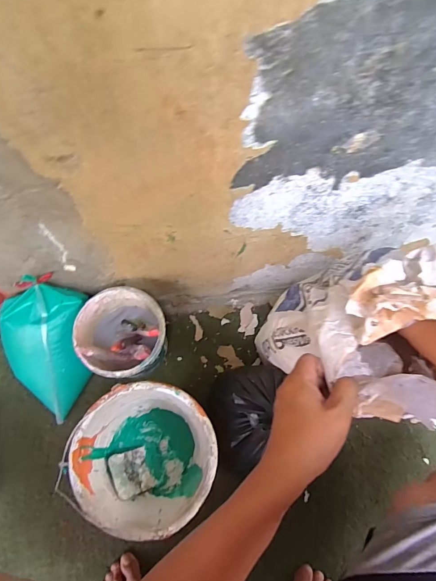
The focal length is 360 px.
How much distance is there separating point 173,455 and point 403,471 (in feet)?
1.56

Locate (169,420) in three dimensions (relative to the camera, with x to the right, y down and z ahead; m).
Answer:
(-0.105, 0.281, 0.761)

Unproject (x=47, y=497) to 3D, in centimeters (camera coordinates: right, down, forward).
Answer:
(-35.3, 42.9, 72.2)

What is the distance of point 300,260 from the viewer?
28.27 inches

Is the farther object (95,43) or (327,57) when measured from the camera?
(327,57)

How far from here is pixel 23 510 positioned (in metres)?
0.71

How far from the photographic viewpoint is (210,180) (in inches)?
18.40

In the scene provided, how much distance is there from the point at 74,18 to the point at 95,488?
2.190ft

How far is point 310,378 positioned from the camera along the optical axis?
1.118 feet

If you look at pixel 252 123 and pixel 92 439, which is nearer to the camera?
pixel 252 123

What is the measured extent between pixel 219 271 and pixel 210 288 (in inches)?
3.11

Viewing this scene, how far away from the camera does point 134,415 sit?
755 millimetres

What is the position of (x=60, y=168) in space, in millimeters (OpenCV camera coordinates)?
(-183, -141, 423)

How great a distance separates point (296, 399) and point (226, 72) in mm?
304

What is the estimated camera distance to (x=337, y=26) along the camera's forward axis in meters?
0.31

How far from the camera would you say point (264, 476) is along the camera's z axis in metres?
0.30

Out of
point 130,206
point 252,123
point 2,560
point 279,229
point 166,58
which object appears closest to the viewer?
point 166,58

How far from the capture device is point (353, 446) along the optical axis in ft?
2.32

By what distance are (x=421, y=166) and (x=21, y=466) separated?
0.91 m

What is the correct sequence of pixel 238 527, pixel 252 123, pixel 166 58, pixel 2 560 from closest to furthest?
pixel 238 527
pixel 166 58
pixel 252 123
pixel 2 560

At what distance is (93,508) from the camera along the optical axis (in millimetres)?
586

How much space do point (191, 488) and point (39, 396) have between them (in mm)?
377

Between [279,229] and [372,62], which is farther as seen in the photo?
[279,229]
